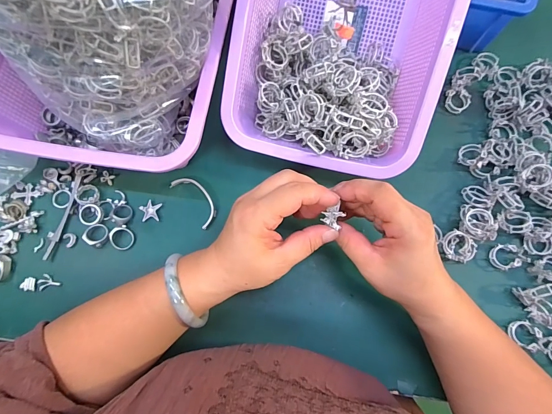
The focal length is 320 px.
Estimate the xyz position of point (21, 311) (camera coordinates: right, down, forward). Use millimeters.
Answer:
(-264, 108, 321)

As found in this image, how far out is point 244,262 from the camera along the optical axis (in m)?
0.241

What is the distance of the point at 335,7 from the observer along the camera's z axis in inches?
13.79

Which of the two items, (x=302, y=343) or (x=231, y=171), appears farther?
(x=231, y=171)

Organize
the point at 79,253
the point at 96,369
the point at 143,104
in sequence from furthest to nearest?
the point at 79,253, the point at 143,104, the point at 96,369

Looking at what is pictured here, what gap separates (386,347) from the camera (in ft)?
1.043

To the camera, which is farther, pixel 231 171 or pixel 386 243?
pixel 231 171

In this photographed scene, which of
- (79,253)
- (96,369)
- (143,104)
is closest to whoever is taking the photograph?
(96,369)

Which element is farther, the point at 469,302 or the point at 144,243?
the point at 144,243

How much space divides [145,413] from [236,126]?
25.0 cm

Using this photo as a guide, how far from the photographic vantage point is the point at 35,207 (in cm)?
34.8

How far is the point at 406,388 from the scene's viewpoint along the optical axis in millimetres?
306

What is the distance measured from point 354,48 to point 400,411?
0.354 metres

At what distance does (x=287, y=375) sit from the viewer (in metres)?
0.262

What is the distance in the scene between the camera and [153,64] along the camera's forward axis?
261 mm

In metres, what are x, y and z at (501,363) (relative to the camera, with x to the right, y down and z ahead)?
(0.181, 0.125, 0.254)

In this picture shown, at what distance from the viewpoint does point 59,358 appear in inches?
9.56

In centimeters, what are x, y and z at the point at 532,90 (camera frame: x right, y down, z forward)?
(29.7, -13.4, 38.0)

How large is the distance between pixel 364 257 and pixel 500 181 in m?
0.197

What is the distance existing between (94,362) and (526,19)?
24.33 inches

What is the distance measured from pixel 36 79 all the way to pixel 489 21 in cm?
45.1

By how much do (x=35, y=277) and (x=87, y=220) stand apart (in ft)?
0.253

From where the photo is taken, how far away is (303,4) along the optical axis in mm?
355
